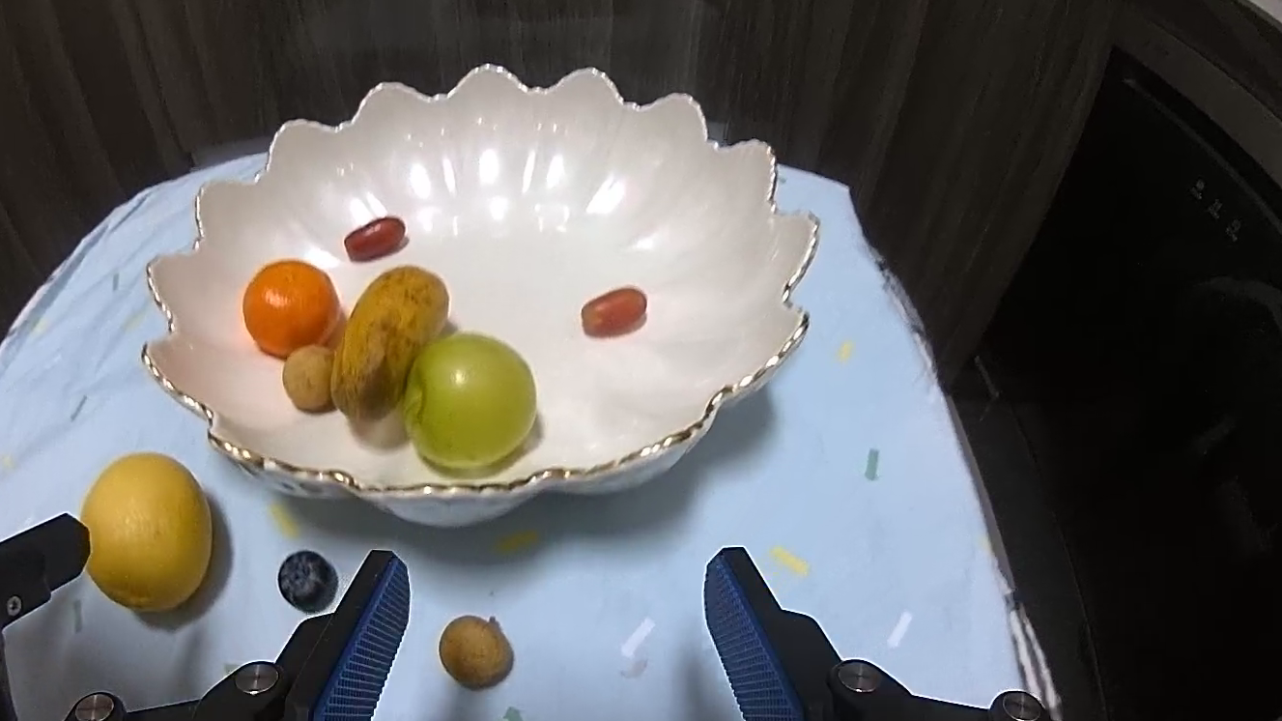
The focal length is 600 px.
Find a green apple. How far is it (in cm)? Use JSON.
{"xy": [469, 406], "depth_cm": 19.3}
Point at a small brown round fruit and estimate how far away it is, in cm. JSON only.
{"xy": [474, 647], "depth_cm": 17.0}
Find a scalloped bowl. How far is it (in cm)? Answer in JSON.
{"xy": [538, 201], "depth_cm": 32.2}
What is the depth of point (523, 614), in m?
0.19
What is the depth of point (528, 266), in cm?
29.9
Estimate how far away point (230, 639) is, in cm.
18.3
